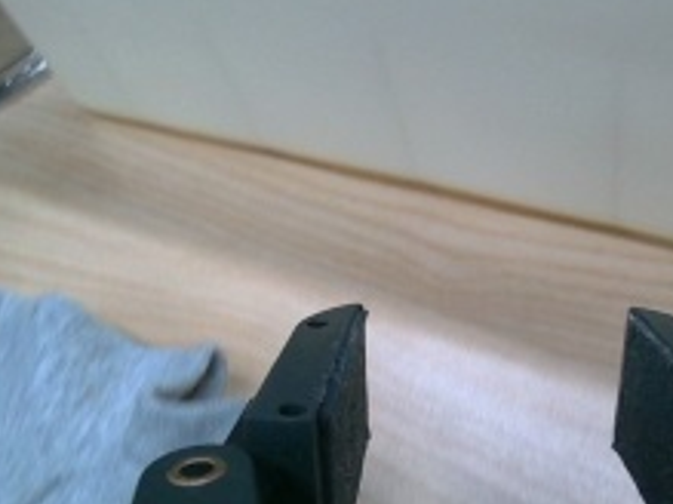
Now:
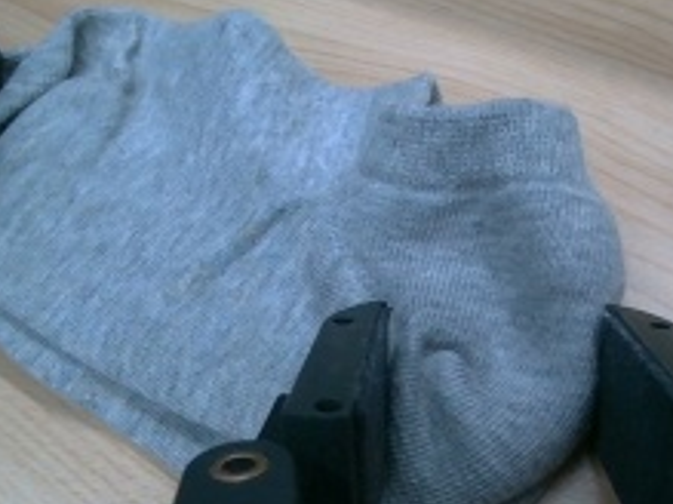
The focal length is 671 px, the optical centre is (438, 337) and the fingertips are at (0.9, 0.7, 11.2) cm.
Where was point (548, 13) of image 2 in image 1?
[319, 242]
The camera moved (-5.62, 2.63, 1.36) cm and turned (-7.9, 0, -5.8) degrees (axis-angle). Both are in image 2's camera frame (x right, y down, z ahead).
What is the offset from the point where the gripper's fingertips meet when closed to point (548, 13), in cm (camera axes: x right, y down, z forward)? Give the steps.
Same point in image 1: (319, 242)
Lens distortion: small
Corrected for the turn = (319, 242) rotated by (7.9, 0, 5.8) degrees = (331, 133)
Disparity in x = 331 − 548 = -217 px
Pixels from centre = 331 − 438 = -107 px
Depth = (focal length × move right − pixels from centre × move ahead) / disparity = (671 × (-5.62) − (-107) × 1.36) / (-217) = (-3771.02 − (-145.52)) / (-217) = -3625.5 / (-217) = 16.7 cm
Right of the camera = (x − centre x) × depth / focal length = (548 − 438) × 16.7 / 671 = 2.7 cm
Down from the camera = (y − centre y) × depth / focal length = (13 − 337) × 16.7 / 671 = -8.1 cm
Offset = (right, down, depth) − fingertips = (2.7, -8.1, 16.7) − (0.9, 0.7, 11.2) = (1.8, -8.8, 5.5) cm
Would closing now pinch that exact spot? no
